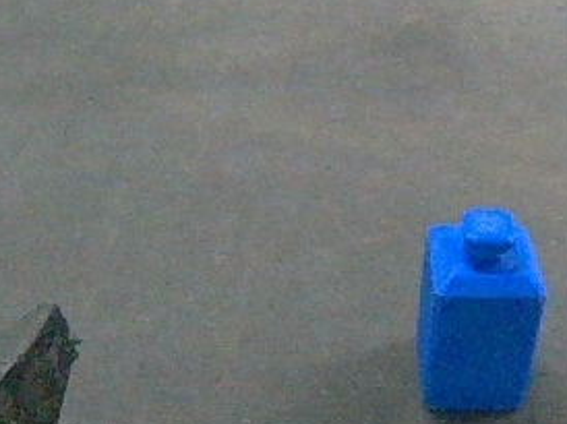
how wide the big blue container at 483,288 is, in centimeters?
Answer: 4.9 cm.
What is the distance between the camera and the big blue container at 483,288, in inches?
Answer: 13.1 in.
